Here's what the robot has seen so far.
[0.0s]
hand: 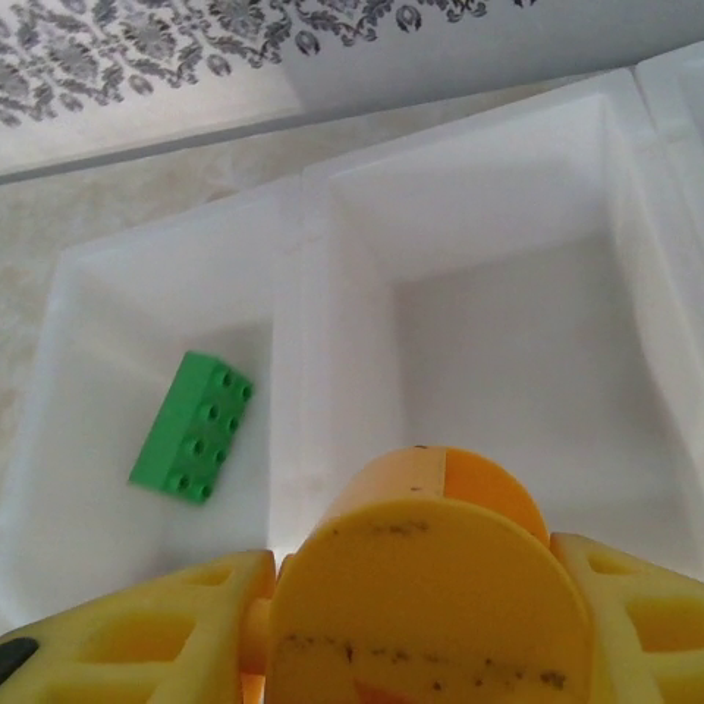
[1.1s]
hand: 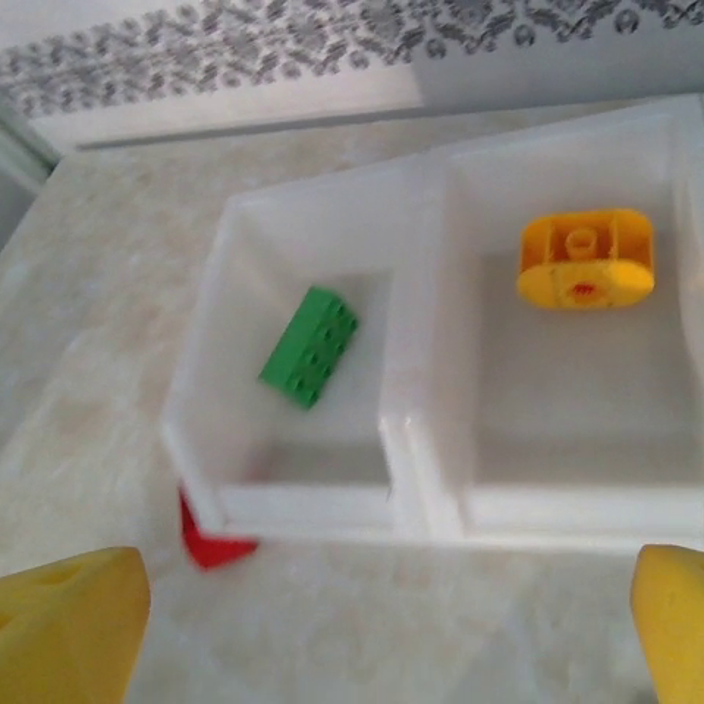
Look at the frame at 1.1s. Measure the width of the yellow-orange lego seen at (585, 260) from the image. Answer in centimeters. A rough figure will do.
It measures about 6 cm.

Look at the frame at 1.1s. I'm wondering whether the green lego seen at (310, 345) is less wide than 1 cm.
Nope

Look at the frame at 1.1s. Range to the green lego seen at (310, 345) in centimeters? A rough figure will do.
Maybe 32 cm.

